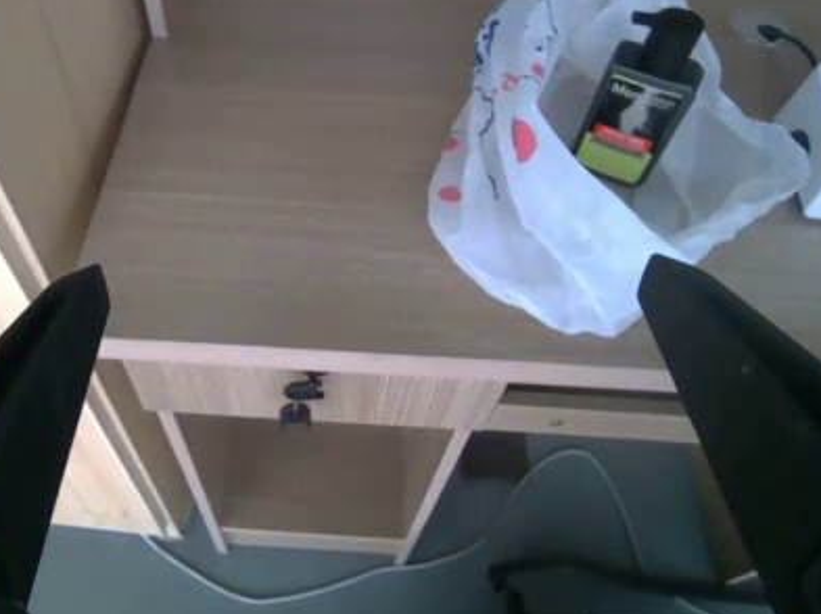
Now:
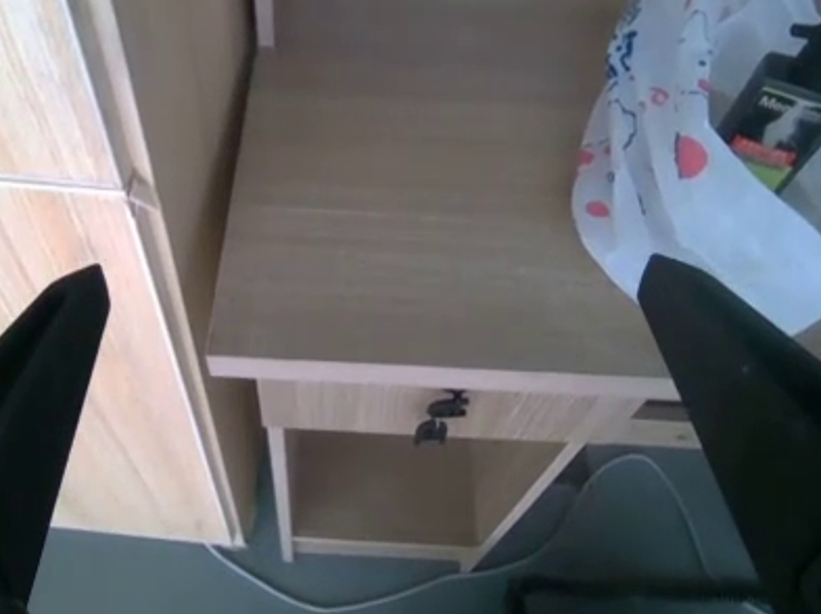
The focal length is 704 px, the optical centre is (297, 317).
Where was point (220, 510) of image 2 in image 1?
[141, 499]
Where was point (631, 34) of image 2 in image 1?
[494, 23]
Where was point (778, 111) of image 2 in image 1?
[629, 98]
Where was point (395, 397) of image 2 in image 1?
[260, 380]
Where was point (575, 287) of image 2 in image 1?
[431, 270]
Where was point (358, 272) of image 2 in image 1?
[217, 255]
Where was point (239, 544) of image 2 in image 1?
[172, 534]
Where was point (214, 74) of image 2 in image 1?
[85, 62]
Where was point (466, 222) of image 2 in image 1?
[332, 207]
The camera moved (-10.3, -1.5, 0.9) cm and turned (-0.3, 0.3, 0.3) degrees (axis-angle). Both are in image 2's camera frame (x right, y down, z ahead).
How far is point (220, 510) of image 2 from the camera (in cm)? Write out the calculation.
In image 1: (141, 499)
Lens distortion: small
Corrected for the turn = (141, 499) rotated by (0.3, -0.3, -0.3) degrees = (138, 496)
Shift in x = 138 − 220 = -82 px
Pixels from centre = 138 − 297 = -159 px
Depth = (focal length × move right − pixels from centre × move ahead) ÷ shift = (704 × (-10.3) − (-159) × 0.9) ÷ (-82) = (-7251.2 − (-143.1)) ÷ (-82) = -7108.1 ÷ (-82) = 86.7 cm
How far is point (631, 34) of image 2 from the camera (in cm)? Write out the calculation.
In image 1: (494, 23)
Lens distortion: small
Corrected for the turn = (494, 23) rotated by (0.3, -0.3, -0.3) degrees = (489, 18)
Shift in x = 489 − 631 = -142 px
Pixels from centre = 489 − 297 = 192 px
Depth = (focal length × move right − pixels from centre × move ahead) ÷ shift = (704 × (-10.3) − 192 × 0.9) ÷ (-142) = (-7251.2 − 172.8) ÷ (-142) = -7424 ÷ (-142) = 52.3 cm
